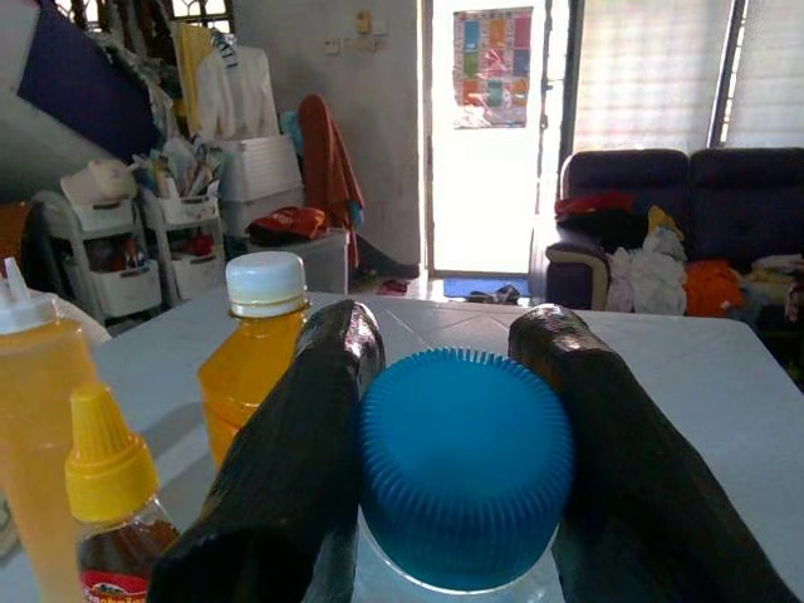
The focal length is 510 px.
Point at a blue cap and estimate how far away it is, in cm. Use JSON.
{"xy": [467, 440], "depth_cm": 6.5}
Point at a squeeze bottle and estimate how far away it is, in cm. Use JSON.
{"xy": [45, 361], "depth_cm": 24.4}
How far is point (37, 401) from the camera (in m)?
0.240
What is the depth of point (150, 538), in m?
0.202
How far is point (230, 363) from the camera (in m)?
0.190
